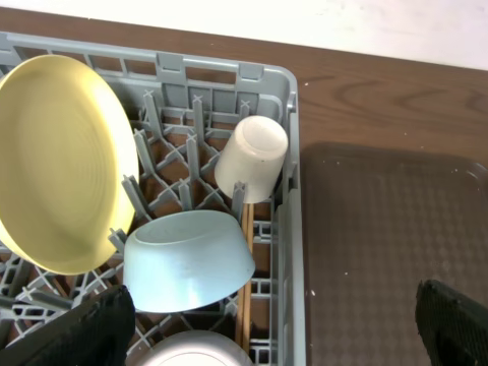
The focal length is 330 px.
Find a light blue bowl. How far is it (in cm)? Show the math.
Pixel: (188, 259)
Endpoints: (123, 277), (246, 244)
Size in pixels = √((246 - 123)² + (277 - 244)²) = 127 px
True size ≈ 10.4 cm
Distance = focal length × true size / size in pixels = 330 × 10.4 / 127 = 27.0 cm
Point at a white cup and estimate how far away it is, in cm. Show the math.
Pixel: (254, 158)
Endpoints: (225, 147), (280, 169)
Size in pixels = √((280 - 225)² + (169 - 147)²) = 59 px
True size ≈ 6.3 cm
Distance = focal length × true size / size in pixels = 330 × 6.3 / 59 = 35.2 cm
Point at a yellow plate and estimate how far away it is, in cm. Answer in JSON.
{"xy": [52, 162], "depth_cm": 28.0}
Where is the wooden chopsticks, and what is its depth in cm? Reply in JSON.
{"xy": [244, 311], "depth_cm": 33.4}
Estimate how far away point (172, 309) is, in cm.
24.8
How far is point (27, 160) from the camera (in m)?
0.252
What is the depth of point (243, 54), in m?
0.543
